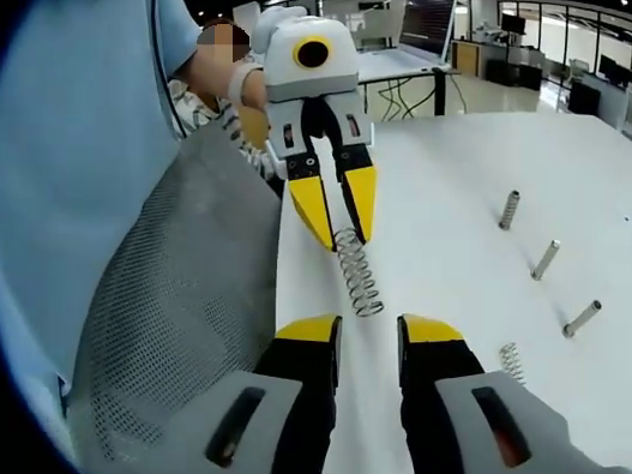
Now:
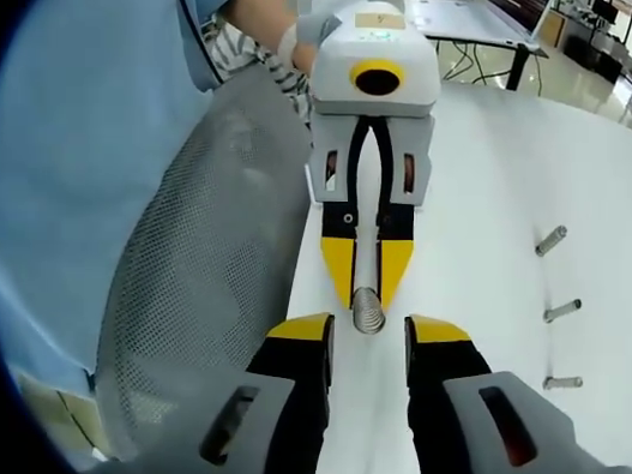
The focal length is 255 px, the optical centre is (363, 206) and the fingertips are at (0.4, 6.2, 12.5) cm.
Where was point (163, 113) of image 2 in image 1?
[141, 140]
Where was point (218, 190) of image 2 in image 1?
[192, 231]
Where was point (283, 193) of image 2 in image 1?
[251, 243]
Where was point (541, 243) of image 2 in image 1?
[502, 218]
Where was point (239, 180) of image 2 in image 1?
[209, 224]
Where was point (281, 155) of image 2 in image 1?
[244, 204]
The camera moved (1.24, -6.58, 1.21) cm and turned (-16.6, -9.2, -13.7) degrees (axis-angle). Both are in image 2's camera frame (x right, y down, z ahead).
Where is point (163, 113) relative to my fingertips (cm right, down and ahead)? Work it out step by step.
In image 1: (141, 140)
Lens distortion: too large to triangulate
Depth by eye ≈ 14.4 cm
Right of the camera ≈ -15.7 cm
Down from the camera ≈ -7.4 cm
From the fingertips = (right, down, depth) - fingertips = (-15.7, -7.4, 14.4) - (0.4, 6.2, 12.5) = (-16.1, -13.6, 1.9) cm
Would closing now pinch that exact spot? no
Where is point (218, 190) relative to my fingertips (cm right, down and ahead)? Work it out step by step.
In image 1: (192, 231)
Lens distortion: noticeable, but triangulation still works here
Corrected for the turn = (192, 231) rotated by (16.6, 9.2, 13.7) degrees = (249, 123)
Shift in y = 123 - 190 = -67 px
Pixels from centre = 123 - 206 = -83 px
Depth = (focal length * move down - pixels from centre * move ahead) / shift = (255 * (-6.58) - (-83) * 1.21) / (-67) = (-1677.9 - (-100.43)) / (-67) = -1577.47 / (-67) = 23.5 cm
Right of the camera ≈ -15.1 cm
Down from the camera ≈ -1.8 cm
From the fingertips = (right, down, depth) - fingertips = (-15.1, -1.8, 23.5) - (0.4, 6.2, 12.5) = (-15.5, -8.0, 11.0) cm
Would closing now pinch that exact spot? no
